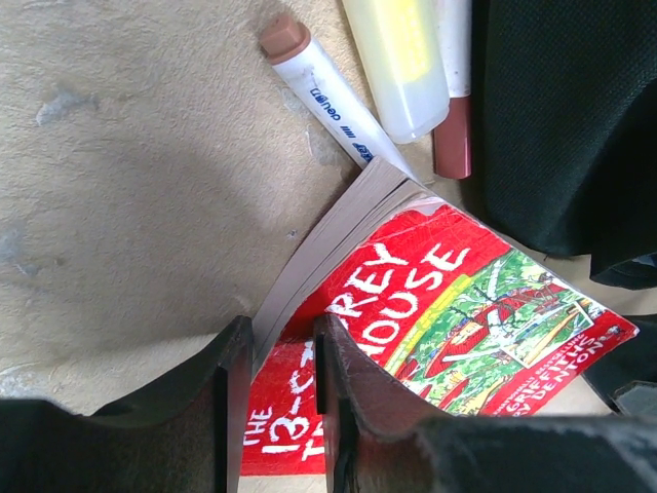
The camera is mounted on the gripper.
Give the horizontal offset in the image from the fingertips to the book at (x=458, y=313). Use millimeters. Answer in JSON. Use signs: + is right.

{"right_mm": 65}

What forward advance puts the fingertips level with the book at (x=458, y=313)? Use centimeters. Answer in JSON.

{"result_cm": 1.7}

